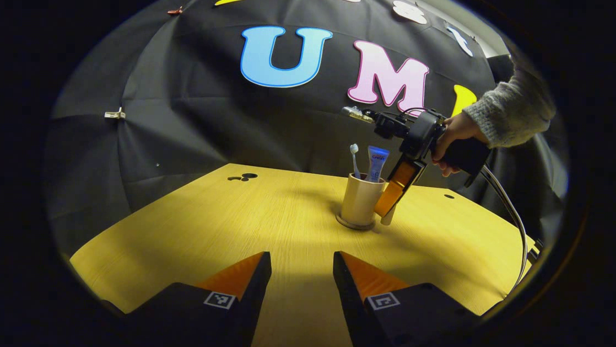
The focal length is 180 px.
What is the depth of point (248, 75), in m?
0.485
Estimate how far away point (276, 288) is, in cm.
17.7
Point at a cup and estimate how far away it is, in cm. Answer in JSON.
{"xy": [356, 215], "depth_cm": 35.0}
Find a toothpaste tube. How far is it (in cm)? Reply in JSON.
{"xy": [378, 154], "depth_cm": 31.9}
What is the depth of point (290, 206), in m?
0.419
